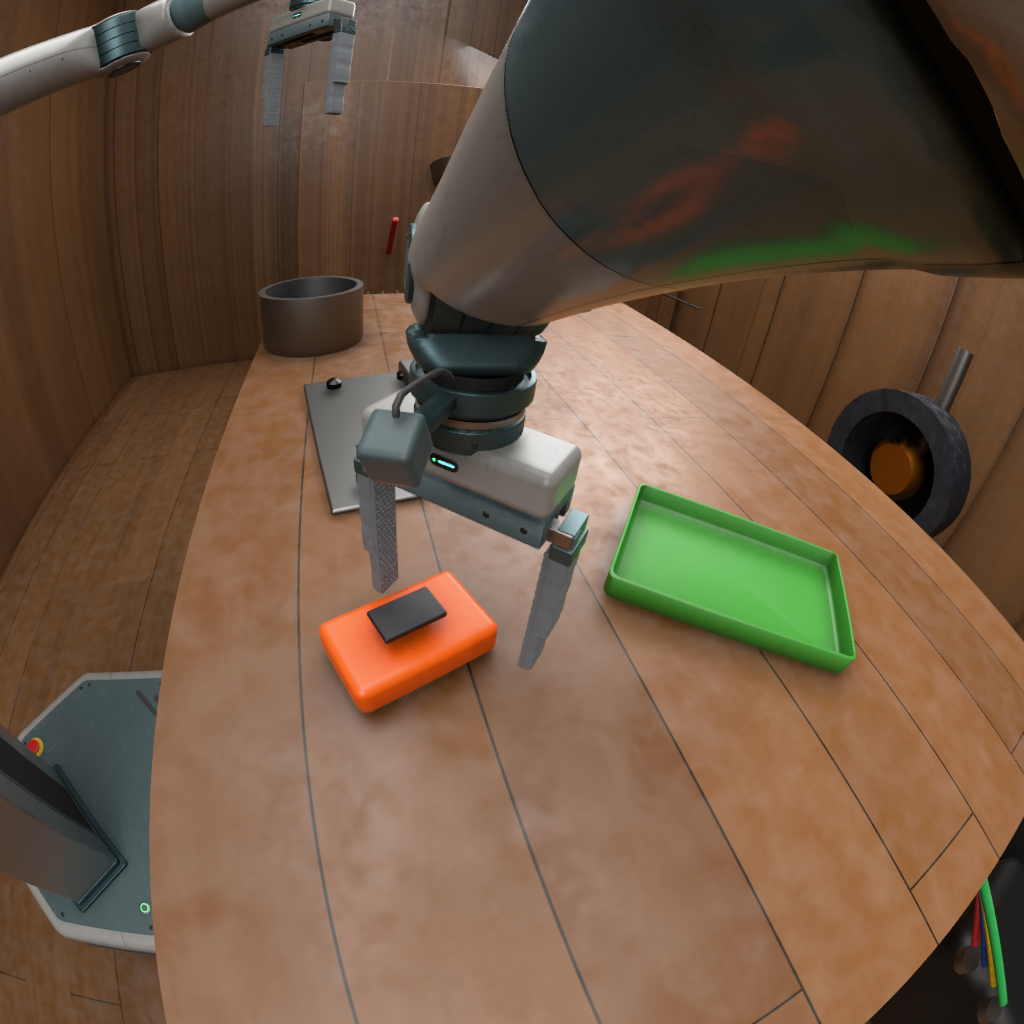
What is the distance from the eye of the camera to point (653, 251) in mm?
70

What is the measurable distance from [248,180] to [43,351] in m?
1.367

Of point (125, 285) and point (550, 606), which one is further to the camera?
point (125, 285)

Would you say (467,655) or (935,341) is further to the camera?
(935,341)

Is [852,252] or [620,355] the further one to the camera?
[620,355]

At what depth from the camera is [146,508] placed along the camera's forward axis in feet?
4.742

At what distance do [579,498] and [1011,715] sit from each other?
26.71 inches

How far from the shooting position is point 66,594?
1.080 metres

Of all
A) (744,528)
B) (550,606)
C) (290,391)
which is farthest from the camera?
(290,391)

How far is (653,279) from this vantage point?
84 millimetres

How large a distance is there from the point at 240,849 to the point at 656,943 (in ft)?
0.929

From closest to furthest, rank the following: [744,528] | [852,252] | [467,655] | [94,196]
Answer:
[852,252]
[467,655]
[744,528]
[94,196]

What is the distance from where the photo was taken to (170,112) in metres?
1.456

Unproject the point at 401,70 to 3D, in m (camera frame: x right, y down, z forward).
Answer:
(-0.582, -2.324, 1.756)

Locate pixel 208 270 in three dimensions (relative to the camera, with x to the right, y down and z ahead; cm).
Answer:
(-170.4, -135.6, 211.7)

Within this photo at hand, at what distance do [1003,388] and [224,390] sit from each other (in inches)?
136.04

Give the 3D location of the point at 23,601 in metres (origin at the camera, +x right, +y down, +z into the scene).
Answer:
(-1.622, 0.297, 1.004)

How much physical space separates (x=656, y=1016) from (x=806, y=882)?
154mm

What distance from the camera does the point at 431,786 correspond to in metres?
0.301

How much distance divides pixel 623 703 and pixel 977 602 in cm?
67.3

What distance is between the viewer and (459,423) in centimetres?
24.2

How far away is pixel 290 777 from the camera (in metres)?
0.286

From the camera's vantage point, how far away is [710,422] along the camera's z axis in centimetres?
83.2
